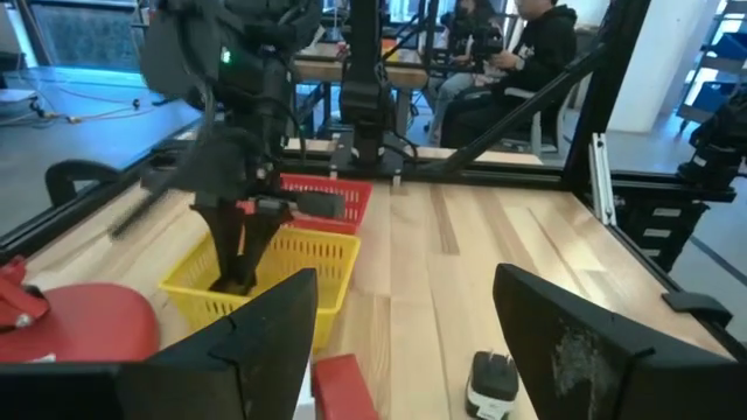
[request] Align with the red block seen at (x=341, y=391): left or right?
[reply] left
[request] depth from camera for the yellow tray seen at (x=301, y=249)
I need it in inches. Digits only.
[reply] 15.6
[request] How far do you have to raise or lower the gripper, in its own frame, to point straight at the red block seen at (x=341, y=391)? I need it in inches. Digits only. Count down as positive.
[reply] 6.4
[request] How far does the hand need to go straight ahead to be even with the red block seen at (x=341, y=391)? I need it in inches. Digits only.
[reply] 4.7
[request] Relative to the hand, does the yellow tray fall on the left or right?
[reply] left
